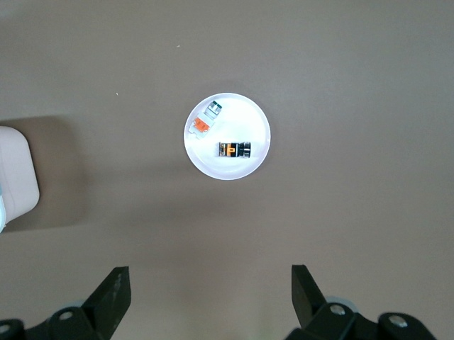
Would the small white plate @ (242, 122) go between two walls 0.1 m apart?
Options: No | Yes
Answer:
No
